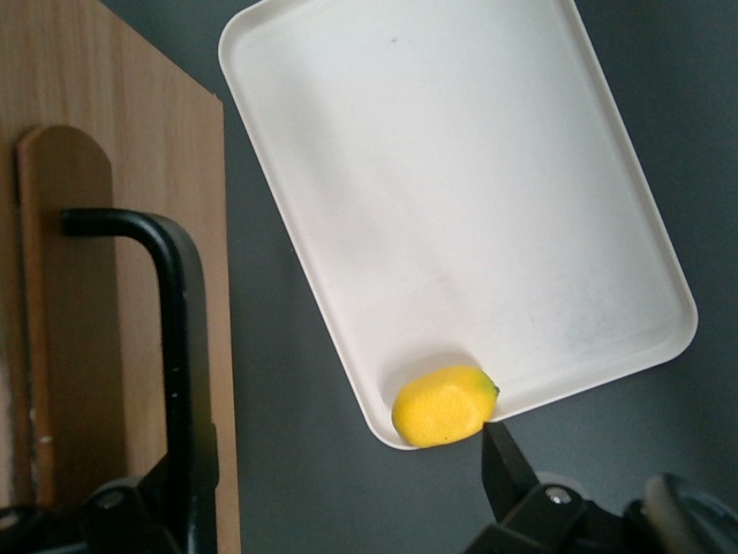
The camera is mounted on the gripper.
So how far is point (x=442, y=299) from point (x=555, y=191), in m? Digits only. 0.122
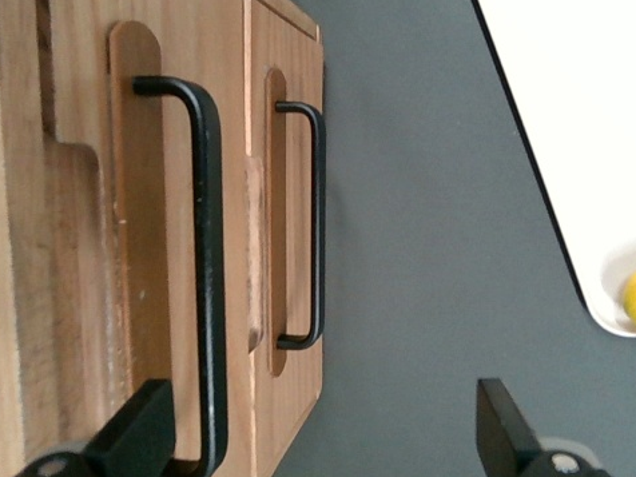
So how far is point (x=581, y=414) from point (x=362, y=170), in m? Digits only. 0.289
